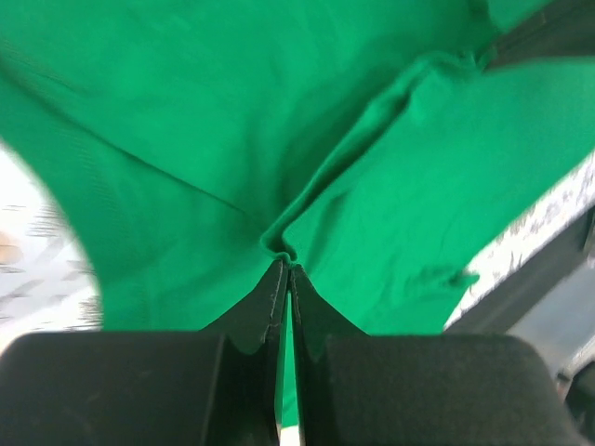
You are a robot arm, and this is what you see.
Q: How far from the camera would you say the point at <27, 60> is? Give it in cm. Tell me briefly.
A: The point at <27, 60> sits about 11.4 centimeters away.
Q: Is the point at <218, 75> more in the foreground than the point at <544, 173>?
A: Yes.
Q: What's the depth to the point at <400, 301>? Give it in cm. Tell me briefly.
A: Looks like 29.3 centimeters.
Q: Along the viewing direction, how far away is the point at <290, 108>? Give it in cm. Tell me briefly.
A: It's 17.7 centimeters away.
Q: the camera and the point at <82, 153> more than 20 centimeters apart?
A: No.
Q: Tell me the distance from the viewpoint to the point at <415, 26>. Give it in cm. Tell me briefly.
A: 19.9 centimeters, roughly.
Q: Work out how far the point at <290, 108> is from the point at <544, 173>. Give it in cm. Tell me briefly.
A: It's about 31.2 centimeters.
